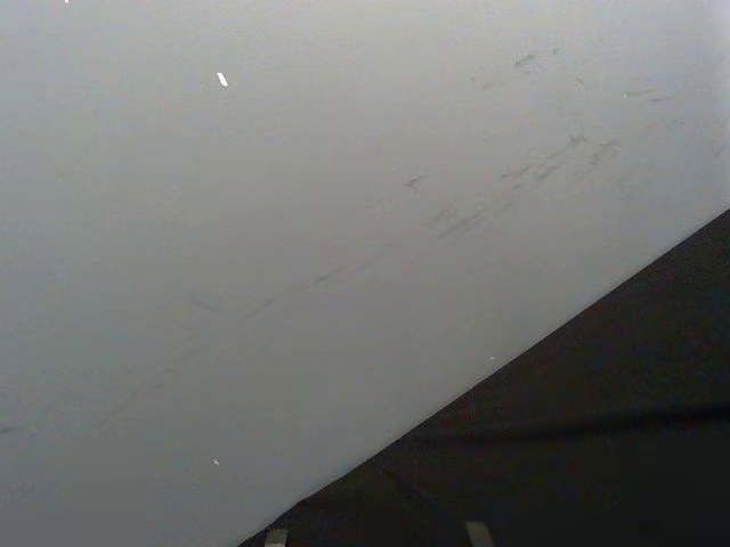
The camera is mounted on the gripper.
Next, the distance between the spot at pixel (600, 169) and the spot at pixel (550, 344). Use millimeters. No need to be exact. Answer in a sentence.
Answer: I'd say 205 millimetres.
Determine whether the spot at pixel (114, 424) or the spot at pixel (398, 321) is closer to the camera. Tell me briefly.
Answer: Should be the spot at pixel (114, 424).
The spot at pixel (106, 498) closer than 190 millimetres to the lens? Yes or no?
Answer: no
